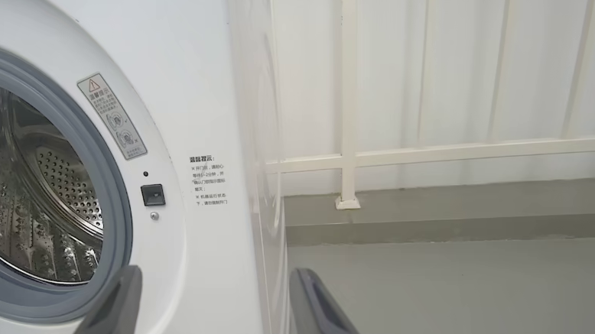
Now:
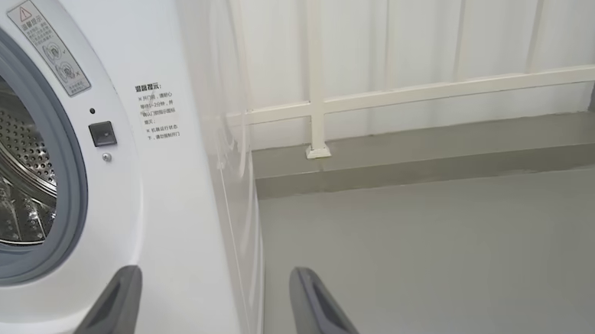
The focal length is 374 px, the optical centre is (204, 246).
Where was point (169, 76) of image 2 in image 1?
[222, 150]
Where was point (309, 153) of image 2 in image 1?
[338, 203]
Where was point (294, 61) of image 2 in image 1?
[327, 115]
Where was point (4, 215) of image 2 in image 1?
[42, 250]
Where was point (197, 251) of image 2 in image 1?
[233, 310]
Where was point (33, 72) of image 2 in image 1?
[94, 135]
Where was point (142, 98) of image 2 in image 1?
[195, 168]
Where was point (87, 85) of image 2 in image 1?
[144, 151]
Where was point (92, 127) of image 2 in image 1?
[143, 188]
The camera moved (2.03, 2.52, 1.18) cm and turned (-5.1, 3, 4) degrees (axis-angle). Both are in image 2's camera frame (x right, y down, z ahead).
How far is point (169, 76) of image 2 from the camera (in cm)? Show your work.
Match in image 1: (222, 150)
Lens distortion: small
With the camera's turn undone = (222, 150) rotated by (5.1, -3, -4) degrees = (195, 113)
Parallax in y = 113 − 76 = 37 px
Pixels from centre = 113 − 246 = -133 px
Depth = (focal length × move down − pixels from centre × move ahead) ÷ parallax = (374 × 2.52 − (-133) × 1.18) ÷ 37 = (942.48 − (-156.94)) ÷ 37 = 1099.42 ÷ 37 = 29.7 cm
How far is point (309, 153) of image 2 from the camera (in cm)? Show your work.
Match in image 1: (338, 203)
Lens distortion: small
With the camera's turn undone = (338, 203) rotated by (5.1, -3, -4) degrees = (314, 161)
Parallax in y = 161 − 153 = 8 px, too small to triangulate
Estimated depth ≈ 120.6 cm
